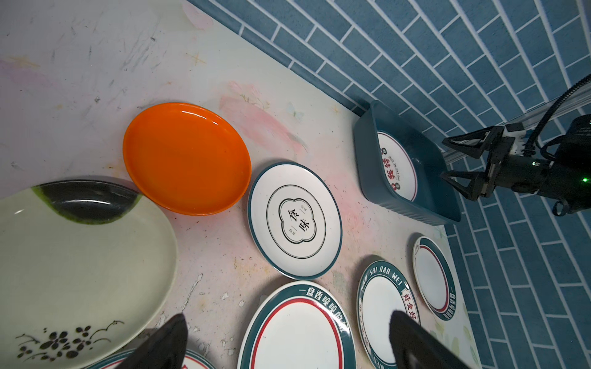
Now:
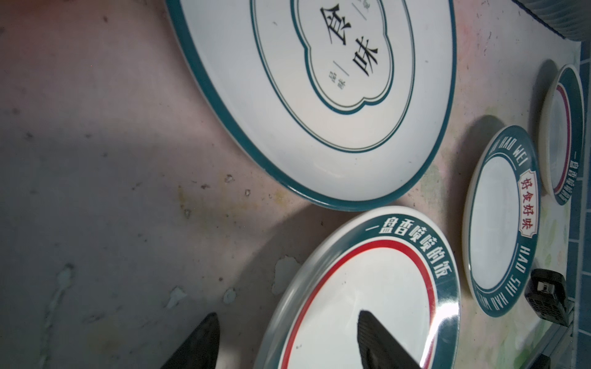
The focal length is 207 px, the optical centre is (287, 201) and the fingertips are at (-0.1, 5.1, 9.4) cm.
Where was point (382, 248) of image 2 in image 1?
[308, 304]
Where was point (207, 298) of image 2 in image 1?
[234, 300]
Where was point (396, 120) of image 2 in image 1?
[316, 249]
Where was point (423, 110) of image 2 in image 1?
[328, 246]
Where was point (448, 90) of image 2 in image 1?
[339, 239]
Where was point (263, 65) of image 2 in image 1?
[267, 225]
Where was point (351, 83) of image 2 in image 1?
[297, 233]
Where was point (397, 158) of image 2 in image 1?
[315, 263]
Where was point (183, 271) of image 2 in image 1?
[229, 287]
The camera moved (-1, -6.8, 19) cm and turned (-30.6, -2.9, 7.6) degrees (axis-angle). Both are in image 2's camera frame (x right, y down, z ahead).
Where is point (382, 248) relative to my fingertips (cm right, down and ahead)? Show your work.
Match in image 1: (308, 304)
Lens distortion: small, but non-square pixels can throw off triangulation
Estimated depth ~ 14.1 cm
Right of the camera ~ 6.5 cm
Down from the camera ~ 3.0 cm
From the fingertips = (right, down, depth) - fingertips = (6.5, 3.0, 14.1) - (-0.1, 5.1, 9.4) = (6.6, -2.1, 4.7) cm
Between the fingers? no
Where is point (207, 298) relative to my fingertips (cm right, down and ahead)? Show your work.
Match in image 1: (234, 300)
Lens distortion: small, but non-square pixels can throw off triangulation
Estimated depth ~ 9.5 cm
Right of the camera ~ -3.7 cm
Down from the camera ~ 4.1 cm
From the fingertips = (right, down, depth) - fingertips = (-3.7, 4.1, 9.5) - (-0.1, 5.1, 9.4) = (-3.6, -1.0, 0.1) cm
Between the fingers? maybe
